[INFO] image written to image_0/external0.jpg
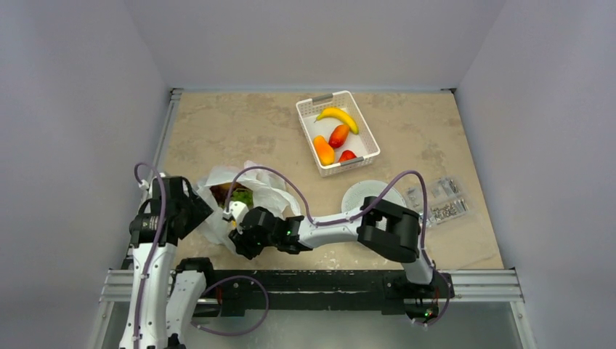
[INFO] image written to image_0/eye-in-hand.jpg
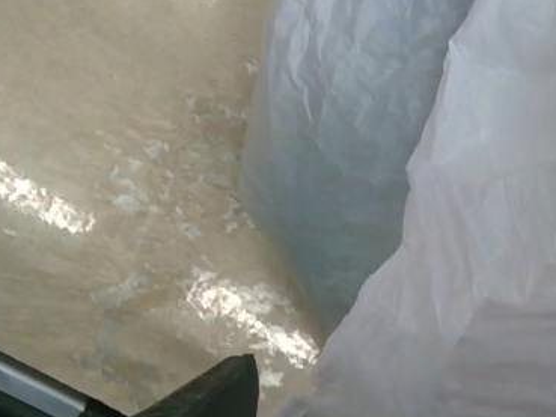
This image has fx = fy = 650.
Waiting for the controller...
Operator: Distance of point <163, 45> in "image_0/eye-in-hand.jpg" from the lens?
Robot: about 10.0 inches
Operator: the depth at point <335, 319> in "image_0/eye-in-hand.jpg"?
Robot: about 10.6 inches
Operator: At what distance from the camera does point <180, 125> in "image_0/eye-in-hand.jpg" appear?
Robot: about 10.2 inches
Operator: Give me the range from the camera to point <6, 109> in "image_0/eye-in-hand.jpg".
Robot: about 10.0 inches
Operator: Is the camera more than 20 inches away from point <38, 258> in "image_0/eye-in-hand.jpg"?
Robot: no
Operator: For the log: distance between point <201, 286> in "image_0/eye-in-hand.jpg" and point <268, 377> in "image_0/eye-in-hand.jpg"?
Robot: about 2.0 inches
